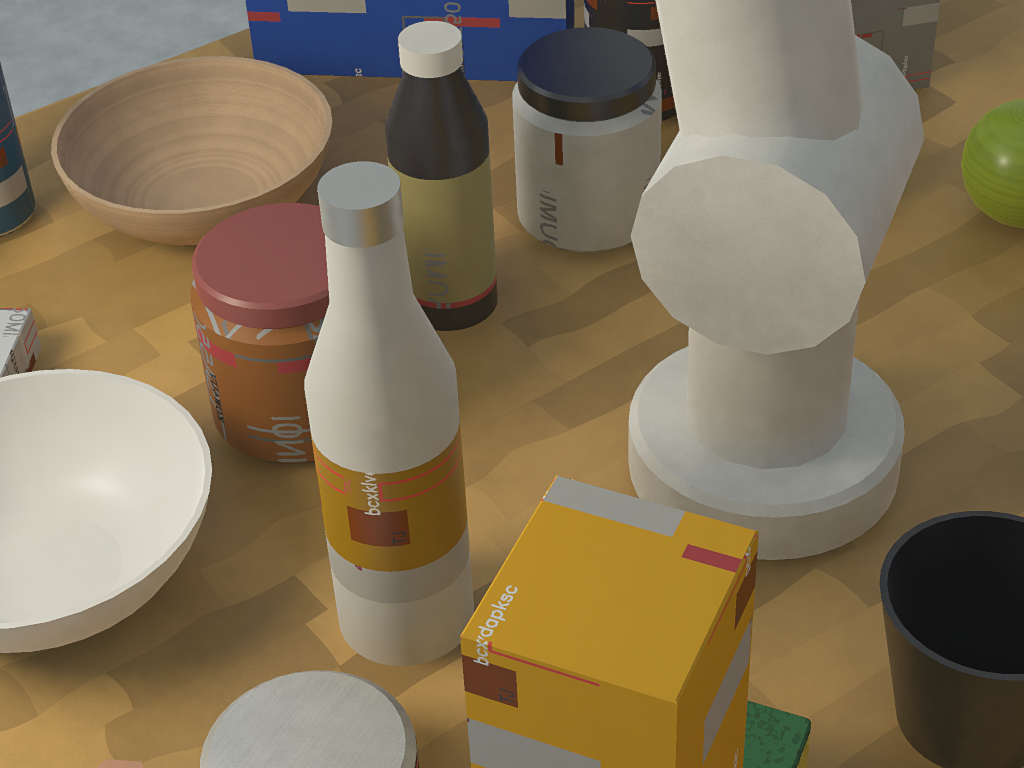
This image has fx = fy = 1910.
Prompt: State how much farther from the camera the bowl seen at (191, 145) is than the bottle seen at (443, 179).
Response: 18.5 centimetres

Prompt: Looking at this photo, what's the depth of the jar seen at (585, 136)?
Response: 97.6 centimetres

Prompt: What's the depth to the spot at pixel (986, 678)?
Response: 70.7 centimetres

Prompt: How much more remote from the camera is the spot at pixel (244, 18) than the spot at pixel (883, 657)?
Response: 196.1 centimetres

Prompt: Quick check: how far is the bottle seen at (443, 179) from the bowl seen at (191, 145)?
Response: 24.4 centimetres

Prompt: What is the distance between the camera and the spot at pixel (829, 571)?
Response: 85.1 centimetres

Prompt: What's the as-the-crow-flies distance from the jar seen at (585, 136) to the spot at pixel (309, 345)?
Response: 20.3 centimetres

